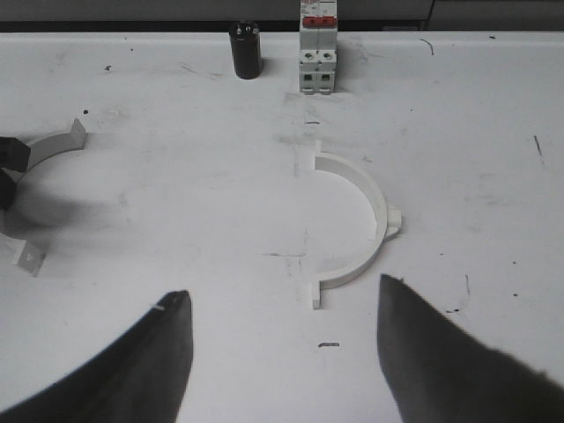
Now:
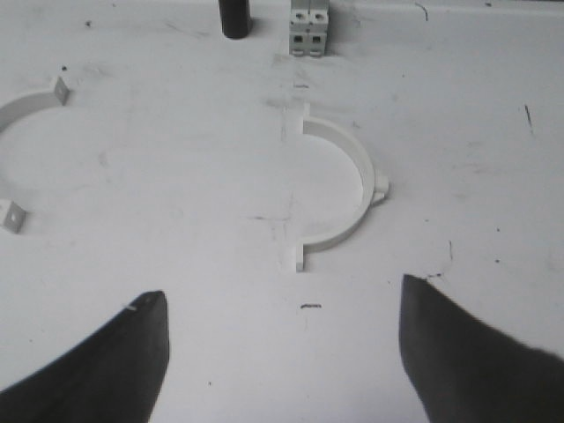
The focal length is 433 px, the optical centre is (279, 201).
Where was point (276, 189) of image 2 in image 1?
[290, 226]
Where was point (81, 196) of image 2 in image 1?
[101, 236]
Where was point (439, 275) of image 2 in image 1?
[456, 310]
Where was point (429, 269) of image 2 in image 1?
[447, 304]
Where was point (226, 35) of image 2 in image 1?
[238, 76]
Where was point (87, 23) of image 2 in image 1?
[107, 68]
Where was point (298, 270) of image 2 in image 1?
[314, 308]
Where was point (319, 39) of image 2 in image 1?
[328, 77]
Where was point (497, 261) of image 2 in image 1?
[515, 295]
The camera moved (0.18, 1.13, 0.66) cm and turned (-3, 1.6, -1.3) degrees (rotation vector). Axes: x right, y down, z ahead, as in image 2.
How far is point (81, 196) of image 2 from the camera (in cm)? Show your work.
Same point in image 1: (101, 236)
Lens distortion: small
Without the rotation = (101, 236) rotated by (3, -1.6, 1.3) degrees = (87, 209)
Shift in y = 209 − 196 = 13 px
Pixels from centre = 209 − 201 = 8 px
Depth = (focal length × move down − pixels from centre × move ahead) ÷ shift = (433 × 1.13 − 8 × 0.66) ÷ 13 = (489.29 − 5.28) ÷ 13 = 484.01 ÷ 13 = 37.2 cm
